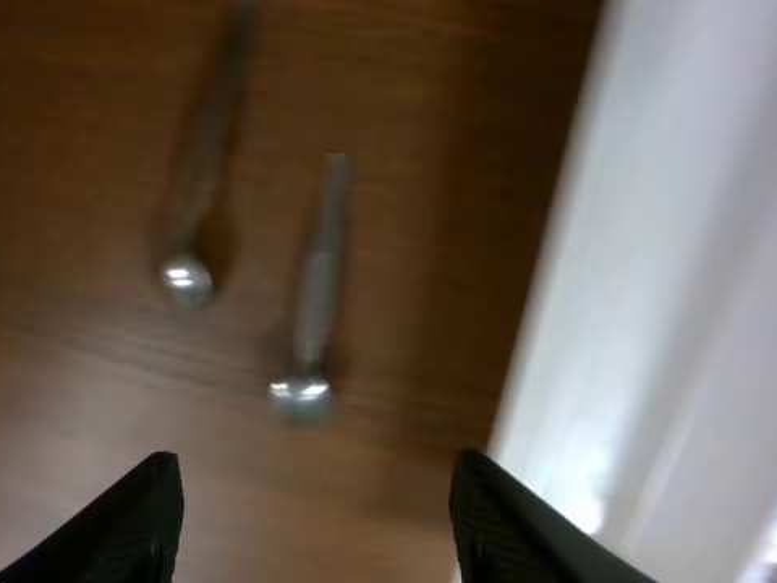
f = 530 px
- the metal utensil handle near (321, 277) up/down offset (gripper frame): down 2 cm
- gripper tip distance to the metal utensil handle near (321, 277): 14 cm
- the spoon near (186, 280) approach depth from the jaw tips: 14 cm
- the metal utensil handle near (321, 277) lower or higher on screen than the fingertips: higher
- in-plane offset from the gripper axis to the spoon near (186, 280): left 6 cm and down 3 cm
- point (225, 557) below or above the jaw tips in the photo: below
